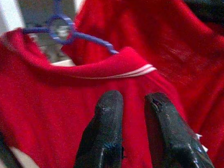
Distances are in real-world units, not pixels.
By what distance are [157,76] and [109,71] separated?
0.061 m

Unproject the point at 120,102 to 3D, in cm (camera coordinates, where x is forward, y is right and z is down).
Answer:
(8.0, 0.4, 0.9)

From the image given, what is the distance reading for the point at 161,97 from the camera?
7.9cm

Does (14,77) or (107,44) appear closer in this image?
(107,44)

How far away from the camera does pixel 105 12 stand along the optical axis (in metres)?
0.260

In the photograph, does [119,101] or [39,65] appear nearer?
[119,101]

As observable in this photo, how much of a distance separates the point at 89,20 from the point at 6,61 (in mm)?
147

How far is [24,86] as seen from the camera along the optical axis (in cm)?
28.4

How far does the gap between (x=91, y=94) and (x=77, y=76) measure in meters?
0.038

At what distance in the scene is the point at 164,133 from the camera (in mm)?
62

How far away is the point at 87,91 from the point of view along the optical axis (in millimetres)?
245

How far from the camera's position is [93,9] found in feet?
0.848

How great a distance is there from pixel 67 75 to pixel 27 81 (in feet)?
0.297

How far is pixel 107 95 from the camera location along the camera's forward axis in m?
0.086

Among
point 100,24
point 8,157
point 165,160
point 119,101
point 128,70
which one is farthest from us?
point 8,157

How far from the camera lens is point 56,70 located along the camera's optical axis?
0.216 metres

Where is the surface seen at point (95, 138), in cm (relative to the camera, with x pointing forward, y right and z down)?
(6.3, -0.6, 2.1)
